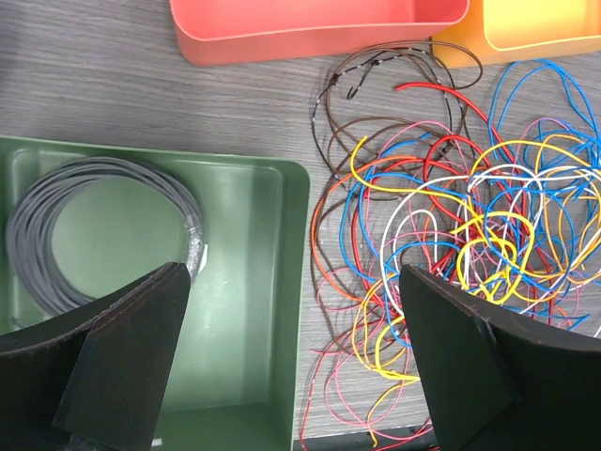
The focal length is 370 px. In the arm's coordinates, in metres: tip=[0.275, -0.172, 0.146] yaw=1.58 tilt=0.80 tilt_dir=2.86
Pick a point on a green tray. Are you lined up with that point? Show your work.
Green tray: pixel (254, 311)
Where the gripper would land, going straight down: (243, 232)
Error right in the image ≈ 0.007 m
Error up in the image ≈ -0.062 m
Image right, in the arm's axes = (cos(yaw), sin(yaw)) = (cos(1.58), sin(1.58)) = (-0.009, 1.000)
Image up, in the arm's axes = (-sin(yaw), cos(yaw)) = (-1.000, -0.009)
Move = error right × image right + error up × image up = 0.007 × (-0.009, 1.000) + (-0.062) × (-1.000, -0.009) = (0.062, 0.008) m
Goal = tip + move = (0.275, -0.172) + (0.062, 0.008) = (0.337, -0.164) m
Distance to move = √(0.062² + 0.008²) = 0.063 m
Lined up (within 0.02 m)? 0.063 ≥ 0.02, so no
